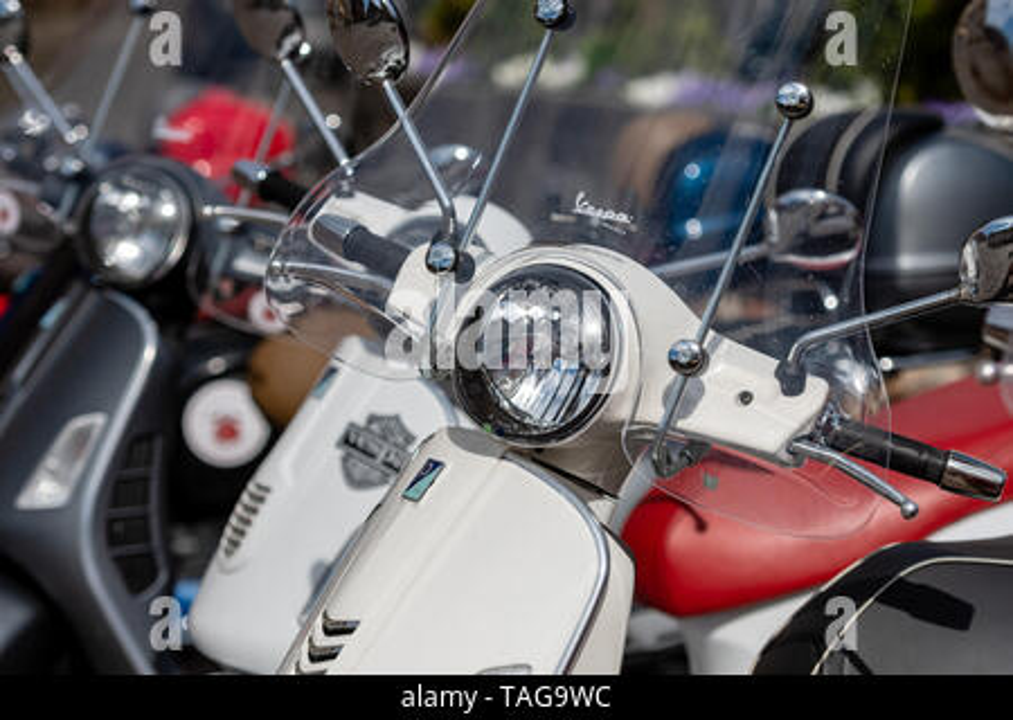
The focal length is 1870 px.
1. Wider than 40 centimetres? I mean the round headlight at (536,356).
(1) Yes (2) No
2
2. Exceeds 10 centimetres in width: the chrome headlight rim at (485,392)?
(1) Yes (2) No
1
